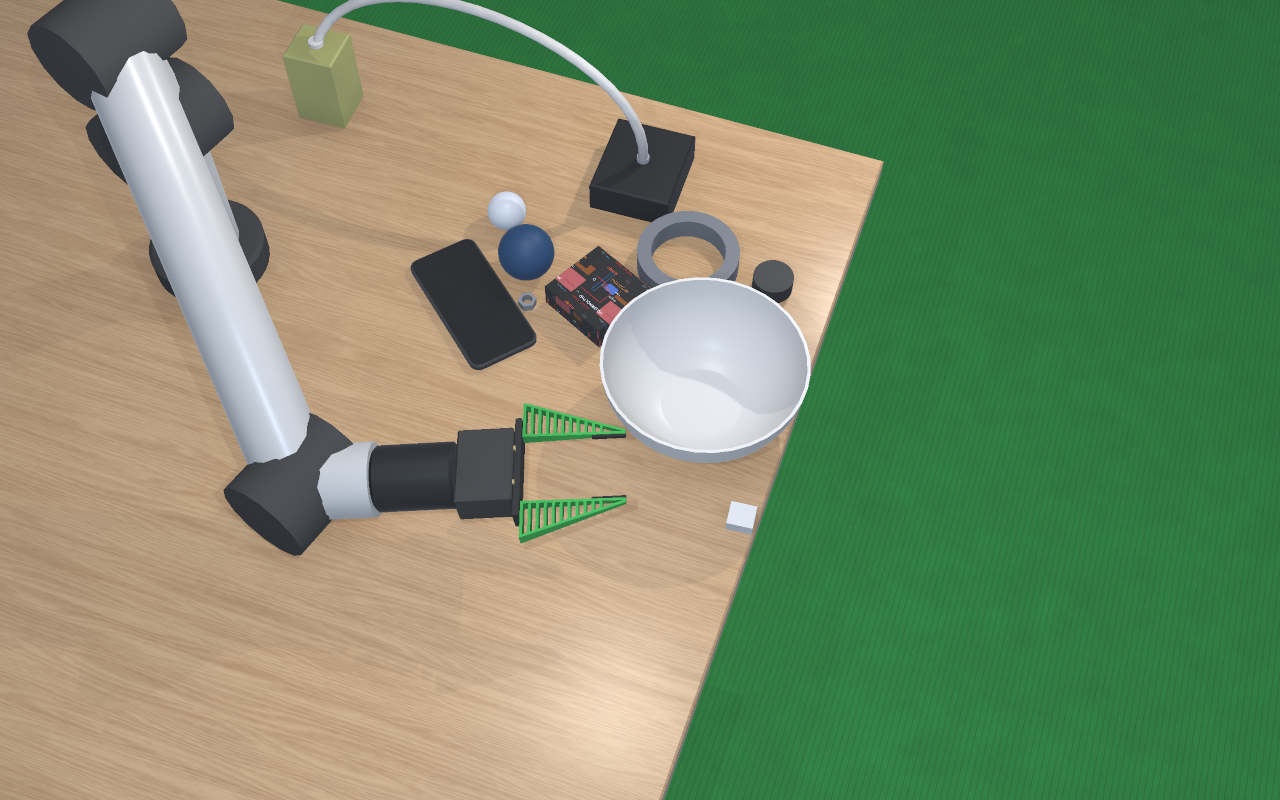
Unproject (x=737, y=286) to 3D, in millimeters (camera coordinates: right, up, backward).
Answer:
(93, 108, -1353)

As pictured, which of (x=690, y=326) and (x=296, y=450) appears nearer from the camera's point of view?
(x=296, y=450)

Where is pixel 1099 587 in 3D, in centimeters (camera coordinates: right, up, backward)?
(72.9, -29.7, -225.4)

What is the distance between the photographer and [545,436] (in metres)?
1.259

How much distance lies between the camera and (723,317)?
1381mm

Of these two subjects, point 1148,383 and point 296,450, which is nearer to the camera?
point 296,450

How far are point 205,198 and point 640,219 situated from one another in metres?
0.463

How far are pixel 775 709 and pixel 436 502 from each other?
105.6 centimetres

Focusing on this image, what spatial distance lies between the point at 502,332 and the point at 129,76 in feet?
1.362

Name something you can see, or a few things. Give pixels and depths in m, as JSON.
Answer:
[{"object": "phone", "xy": [473, 304], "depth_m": 1.421}, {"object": "box", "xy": [593, 293], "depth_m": 1.405}]

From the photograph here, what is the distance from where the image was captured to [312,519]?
122.5 cm

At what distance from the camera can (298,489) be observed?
121.4cm

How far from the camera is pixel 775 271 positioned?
143.3cm

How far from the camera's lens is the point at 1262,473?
2.367 m

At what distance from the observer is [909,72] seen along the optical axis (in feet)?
9.364

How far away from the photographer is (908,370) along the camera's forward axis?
2.471 meters

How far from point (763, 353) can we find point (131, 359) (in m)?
0.618

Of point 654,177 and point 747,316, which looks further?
point 654,177
